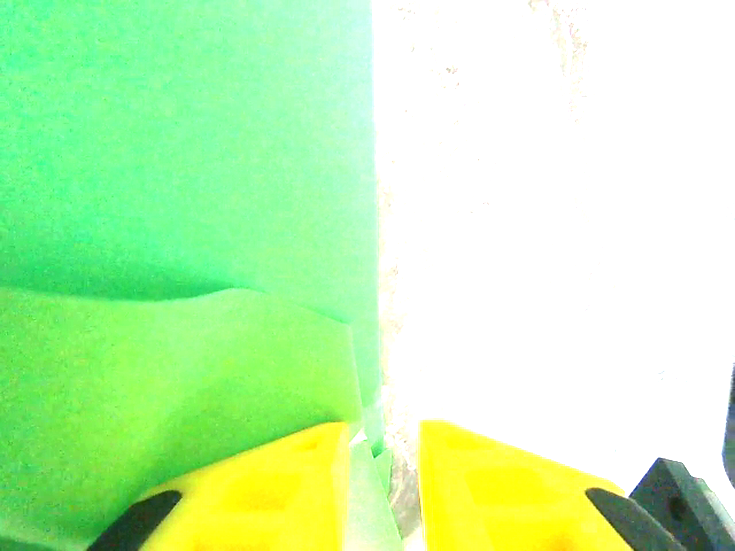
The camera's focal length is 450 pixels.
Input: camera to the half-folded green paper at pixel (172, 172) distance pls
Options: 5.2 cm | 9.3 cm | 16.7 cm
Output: 5.2 cm
